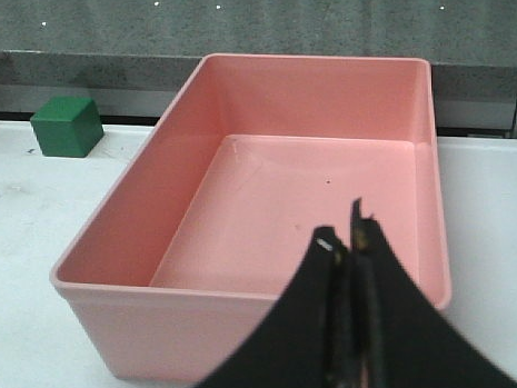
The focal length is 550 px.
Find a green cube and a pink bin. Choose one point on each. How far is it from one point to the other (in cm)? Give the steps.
Green cube: at (68, 129), depth: about 58.5 cm
Pink bin: at (266, 146), depth: about 61.0 cm
Gap in the image plane: about 20.7 cm
Depth gap = 61.0 - 58.5 = 2.5 cm
Total distance = sqrt(gap in the image plane^2 + depth gap^2) = sqrt(20.7^2 + 2.5^2) = 20.9 cm
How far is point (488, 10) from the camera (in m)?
0.71
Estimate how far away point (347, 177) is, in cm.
56.0
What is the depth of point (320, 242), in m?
0.10
